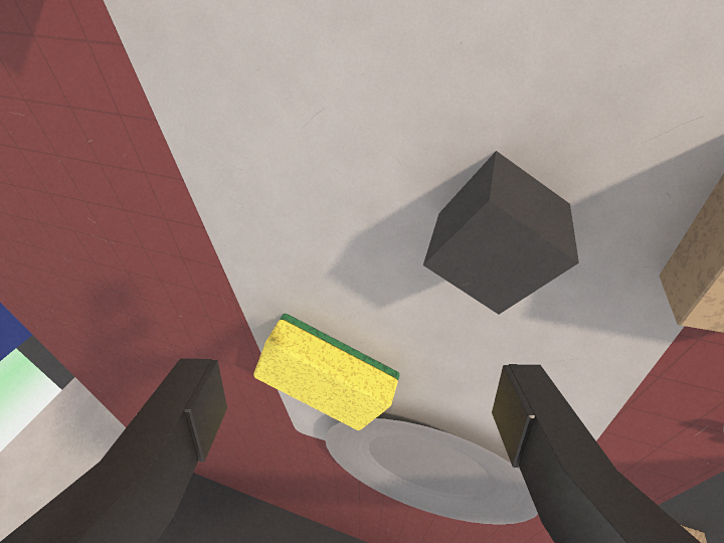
1. Work out how much the end effector should move sideways and vertically to point at the block at (502,236). Report lengths in centimeters.
right: 5.5 and up: 2.0
2. By how much, and which way, is the sponge at (326,373) off to the side of the gripper in centimeters?
left: 2.9
3. Quick sanity check: is the plate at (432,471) closer than 22 cm to the end effector tips?
No.
4. How far away from the fingertips is the spot at pixel (565,184) in centimeters? Leave out the unit.
13.5
5. Report the distance the spot at pixel (612,368) lies ahead of the fingertips along the gripper's heading. Report lengths in centimeters. Leave out the unit.
10.7
6. how much further does the gripper need to advance to be level with the sponge at (326,373)
Report lengths in centimeters. Leave out the unit.
14.7
